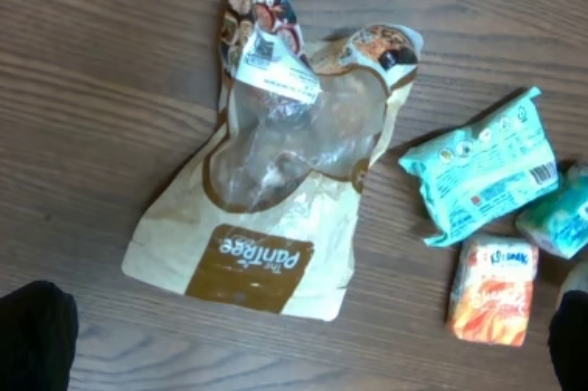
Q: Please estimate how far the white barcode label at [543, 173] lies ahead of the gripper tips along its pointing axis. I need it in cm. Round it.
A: 24cm
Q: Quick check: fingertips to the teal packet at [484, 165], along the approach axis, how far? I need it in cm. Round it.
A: 24cm
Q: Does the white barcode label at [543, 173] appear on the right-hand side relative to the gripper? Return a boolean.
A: true
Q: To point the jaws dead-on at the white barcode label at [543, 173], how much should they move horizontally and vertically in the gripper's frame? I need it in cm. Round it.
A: 17cm to the right, 11cm down
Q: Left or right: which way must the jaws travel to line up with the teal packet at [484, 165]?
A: right
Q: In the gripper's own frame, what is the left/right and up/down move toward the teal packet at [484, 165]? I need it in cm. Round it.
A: 12cm to the right, 10cm down
